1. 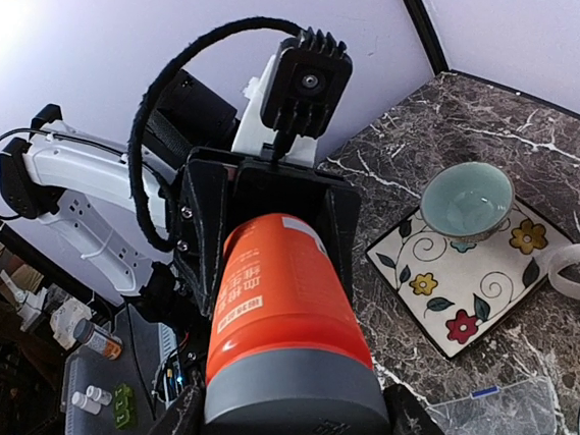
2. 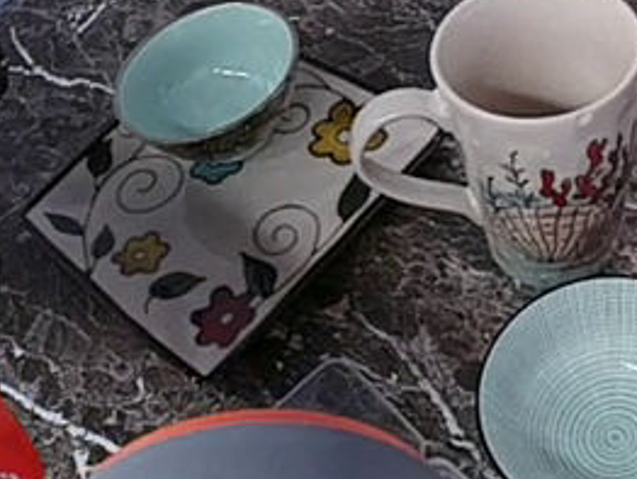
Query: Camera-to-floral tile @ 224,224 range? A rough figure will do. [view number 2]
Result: The depth is 50 centimetres.
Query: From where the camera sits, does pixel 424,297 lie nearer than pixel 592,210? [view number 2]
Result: no
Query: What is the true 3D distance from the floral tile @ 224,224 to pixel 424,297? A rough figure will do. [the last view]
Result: The distance is about 13 centimetres.
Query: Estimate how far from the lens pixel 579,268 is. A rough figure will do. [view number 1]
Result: It's 30 centimetres away.
